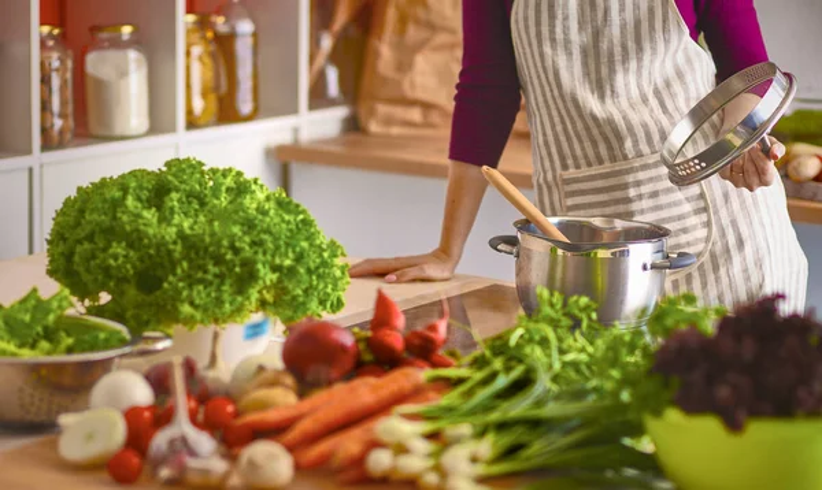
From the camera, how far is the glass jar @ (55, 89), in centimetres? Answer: 360.8 centimetres.
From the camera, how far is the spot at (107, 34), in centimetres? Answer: 376.9 centimetres.
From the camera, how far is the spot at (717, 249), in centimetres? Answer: 292.7 centimetres.
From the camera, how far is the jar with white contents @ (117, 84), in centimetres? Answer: 376.5 centimetres.
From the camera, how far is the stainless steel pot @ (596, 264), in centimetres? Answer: 235.2 centimetres.
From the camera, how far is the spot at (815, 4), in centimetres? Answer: 426.3 centimetres.
